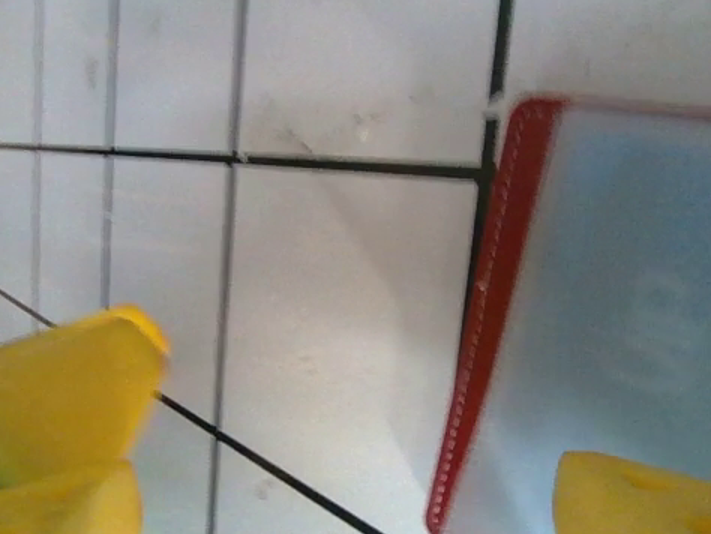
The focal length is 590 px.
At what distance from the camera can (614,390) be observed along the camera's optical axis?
0.117m

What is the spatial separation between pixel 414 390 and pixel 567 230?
56 mm

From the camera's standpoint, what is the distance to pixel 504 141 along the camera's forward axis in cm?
13.2

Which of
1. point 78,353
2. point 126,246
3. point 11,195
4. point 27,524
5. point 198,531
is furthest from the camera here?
point 11,195

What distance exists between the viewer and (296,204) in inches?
7.14

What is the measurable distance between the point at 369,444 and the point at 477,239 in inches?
2.59

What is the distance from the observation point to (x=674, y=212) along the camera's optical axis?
0.108 meters

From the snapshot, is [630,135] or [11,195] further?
[11,195]

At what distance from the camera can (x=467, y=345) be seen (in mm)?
140

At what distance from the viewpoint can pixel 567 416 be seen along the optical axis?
0.124 m

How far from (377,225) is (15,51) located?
1.043ft

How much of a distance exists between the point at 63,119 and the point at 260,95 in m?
0.171

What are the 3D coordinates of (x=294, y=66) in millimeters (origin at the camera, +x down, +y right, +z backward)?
(-61, -18, -179)

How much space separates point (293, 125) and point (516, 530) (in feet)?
0.411

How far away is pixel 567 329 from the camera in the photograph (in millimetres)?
124

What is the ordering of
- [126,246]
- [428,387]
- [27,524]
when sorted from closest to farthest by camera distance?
1. [27,524]
2. [428,387]
3. [126,246]

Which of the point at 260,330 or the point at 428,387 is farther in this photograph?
the point at 260,330

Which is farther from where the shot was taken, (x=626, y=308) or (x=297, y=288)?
(x=297, y=288)

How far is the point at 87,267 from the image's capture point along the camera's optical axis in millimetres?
293

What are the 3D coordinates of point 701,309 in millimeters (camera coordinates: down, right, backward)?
(7, 60, -105)

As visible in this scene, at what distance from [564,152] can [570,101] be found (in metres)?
0.010

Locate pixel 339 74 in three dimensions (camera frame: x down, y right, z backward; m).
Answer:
(-0.054, -0.004, -0.166)

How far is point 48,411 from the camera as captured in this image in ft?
0.310
